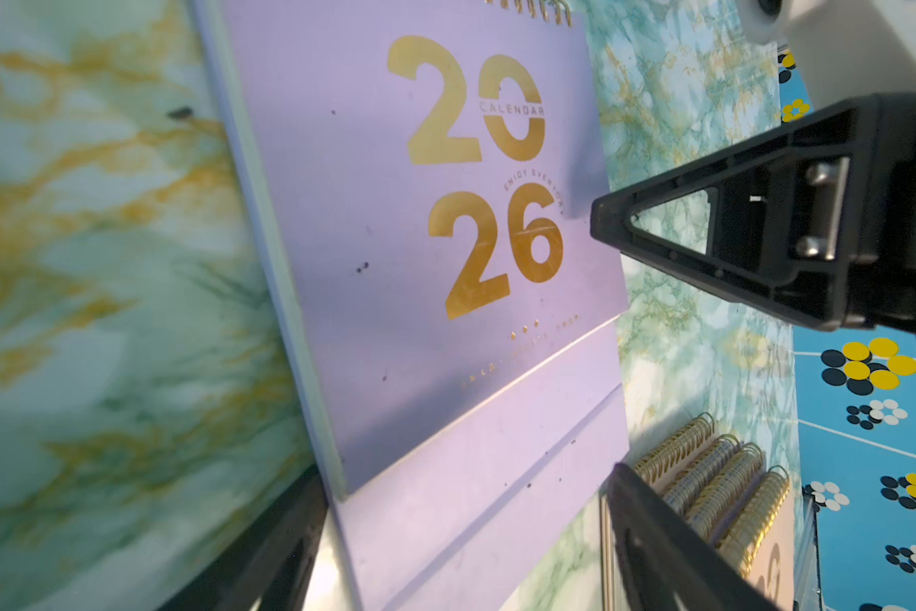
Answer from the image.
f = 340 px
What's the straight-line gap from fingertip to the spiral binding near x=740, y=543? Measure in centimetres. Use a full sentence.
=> The gap between the jaw tips and the spiral binding near x=740, y=543 is about 18.5 centimetres.
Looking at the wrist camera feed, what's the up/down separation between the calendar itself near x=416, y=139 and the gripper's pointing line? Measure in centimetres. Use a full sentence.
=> Measured in the wrist cam image, the calendar itself's vertical distance from the end effector's aim line is 7.8 centimetres up.
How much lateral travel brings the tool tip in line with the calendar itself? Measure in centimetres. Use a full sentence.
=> In the left-right direction, the calendar itself is displaced from the claw by 1.4 centimetres left.
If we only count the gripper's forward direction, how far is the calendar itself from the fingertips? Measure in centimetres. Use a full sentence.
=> To be level with the calendar itself, the gripper must still advance 5.5 centimetres.
